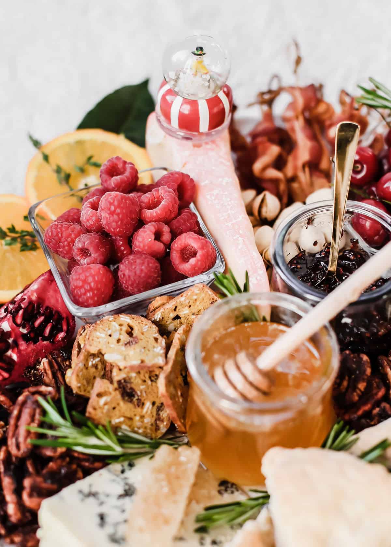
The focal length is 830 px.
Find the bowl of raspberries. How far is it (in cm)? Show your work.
Location: (126, 242)
Endpoints: (44, 250), (208, 233)
Size in pixels = sqrt((208 - 44)^2 + (250 - 233)^2) = 165 px
Physical size: about 8.9 cm
Distance from the camera = focal length * physical size / size in pixels = 830 * 8.9 / 165 = 44.8 cm
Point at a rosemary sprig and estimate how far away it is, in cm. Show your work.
Location: (92, 435)
Endpoints: (28, 425), (177, 447)
Size in pixels = sqrt((177 - 28)^2 + (447 - 425)^2) = 151 px
Physical size: about 6.8 cm
Distance from the camera = focal length * physical size / size in pixels = 830 * 6.8 / 151 = 37.4 cm
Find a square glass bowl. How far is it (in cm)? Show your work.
Location: (61, 264)
Endpoints: (30, 222), (209, 284)
Size in pixels = sqrt((209 - 30)^2 + (284 - 222)^2) = 189 px
Physical size: about 10.3 cm
Distance from the camera = focal length * physical size / size in pixels = 830 * 10.3 / 189 = 45.2 cm
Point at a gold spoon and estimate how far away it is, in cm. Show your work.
Location: (341, 184)
Endpoints: (332, 274), (348, 121)
Size in pixels = sqrt((348 - 332)^2 + (274 - 121)^2) = 154 px
Physical size: about 7.7 cm
Distance from the camera = focal length * physical size / size in pixels = 830 * 7.7 / 154 = 41.5 cm
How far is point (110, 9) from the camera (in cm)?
71.0
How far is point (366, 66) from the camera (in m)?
0.682
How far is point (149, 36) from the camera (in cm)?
69.7
